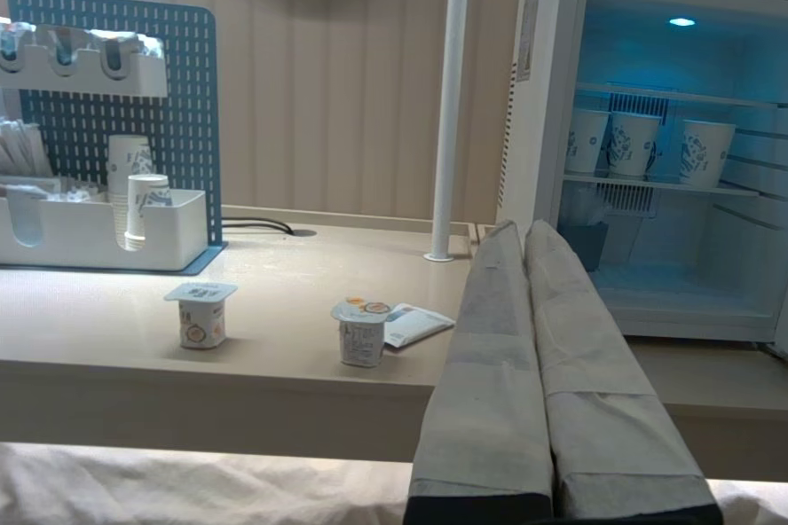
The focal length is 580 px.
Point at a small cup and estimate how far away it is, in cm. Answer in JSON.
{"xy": [359, 313], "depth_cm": 64.1}
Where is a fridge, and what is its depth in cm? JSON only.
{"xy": [774, 127], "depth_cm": 78.9}
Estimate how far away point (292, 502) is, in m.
0.854
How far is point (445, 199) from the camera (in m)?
1.052
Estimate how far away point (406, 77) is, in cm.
119.0
